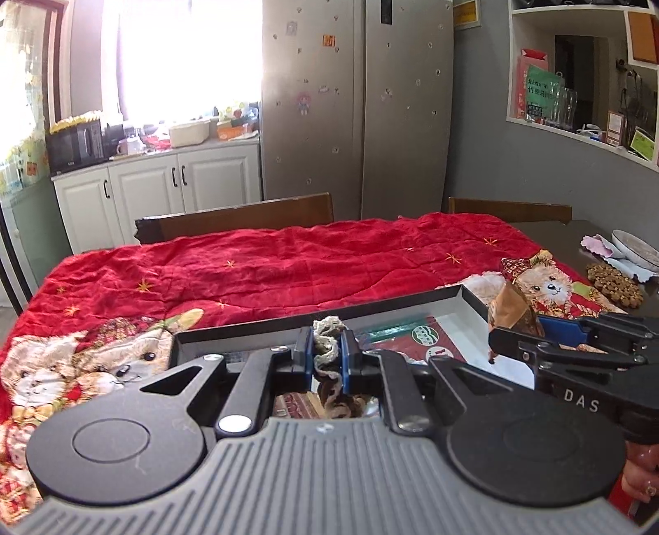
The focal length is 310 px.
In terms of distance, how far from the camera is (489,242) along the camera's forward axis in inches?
20.30

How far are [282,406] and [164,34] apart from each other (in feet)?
7.54

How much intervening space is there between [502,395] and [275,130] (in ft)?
4.28

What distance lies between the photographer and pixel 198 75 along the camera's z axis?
5.369 feet

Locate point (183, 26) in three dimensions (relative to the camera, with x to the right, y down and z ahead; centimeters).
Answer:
(-95.7, -157.8, 142.9)

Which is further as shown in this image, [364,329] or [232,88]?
[232,88]

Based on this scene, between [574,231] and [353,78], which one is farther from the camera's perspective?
[353,78]

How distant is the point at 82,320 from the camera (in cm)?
30.7

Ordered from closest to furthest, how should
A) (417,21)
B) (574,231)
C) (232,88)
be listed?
(574,231), (417,21), (232,88)

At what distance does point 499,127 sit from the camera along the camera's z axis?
3.615 ft

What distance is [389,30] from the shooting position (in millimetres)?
1054

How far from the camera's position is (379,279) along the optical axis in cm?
41.6

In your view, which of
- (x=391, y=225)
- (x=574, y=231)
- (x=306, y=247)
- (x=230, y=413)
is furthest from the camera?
(x=574, y=231)

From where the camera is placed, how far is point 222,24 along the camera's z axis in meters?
1.49

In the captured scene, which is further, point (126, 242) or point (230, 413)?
point (126, 242)

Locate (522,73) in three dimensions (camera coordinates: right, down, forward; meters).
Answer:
(0.799, -0.768, 0.882)

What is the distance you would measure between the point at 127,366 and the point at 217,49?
206.9 cm

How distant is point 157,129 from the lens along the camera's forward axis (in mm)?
1622

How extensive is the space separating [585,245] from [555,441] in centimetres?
76.7

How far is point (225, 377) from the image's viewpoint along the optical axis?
3.50 inches

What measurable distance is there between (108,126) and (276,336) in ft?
6.05

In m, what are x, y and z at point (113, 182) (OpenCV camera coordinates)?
(-1.221, -0.451, 1.409)

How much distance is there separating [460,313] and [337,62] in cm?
119.1
